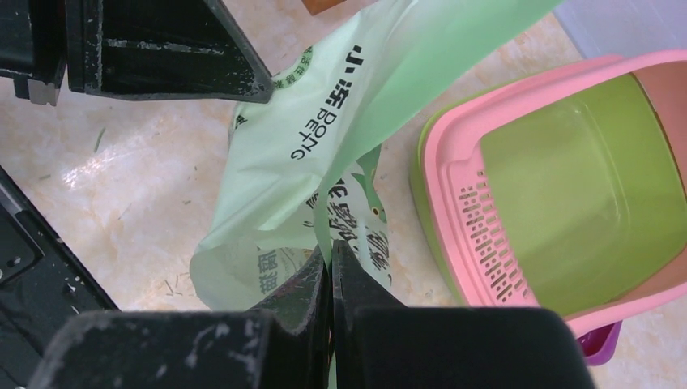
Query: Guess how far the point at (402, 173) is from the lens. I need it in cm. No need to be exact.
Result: 44 centimeters.
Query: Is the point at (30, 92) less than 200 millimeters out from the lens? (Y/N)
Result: Y
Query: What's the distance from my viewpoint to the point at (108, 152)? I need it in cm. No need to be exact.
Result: Depth: 36 centimeters.
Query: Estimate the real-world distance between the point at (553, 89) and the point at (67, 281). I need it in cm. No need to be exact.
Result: That's roughly 51 centimeters.
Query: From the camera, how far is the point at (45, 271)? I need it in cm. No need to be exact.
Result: Roughly 33 centimeters from the viewpoint.
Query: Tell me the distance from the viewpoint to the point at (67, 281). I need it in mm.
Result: The point at (67, 281) sits about 334 millimeters away.
